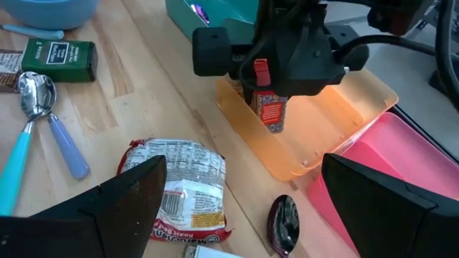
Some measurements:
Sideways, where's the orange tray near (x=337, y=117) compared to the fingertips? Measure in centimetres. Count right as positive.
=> +18.3
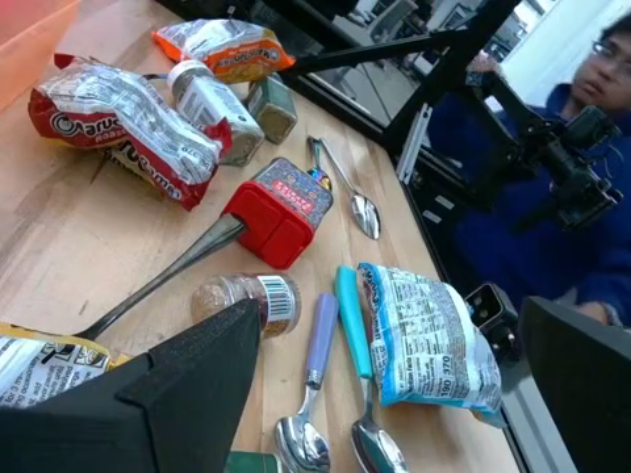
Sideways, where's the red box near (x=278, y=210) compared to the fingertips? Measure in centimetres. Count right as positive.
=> -6.6
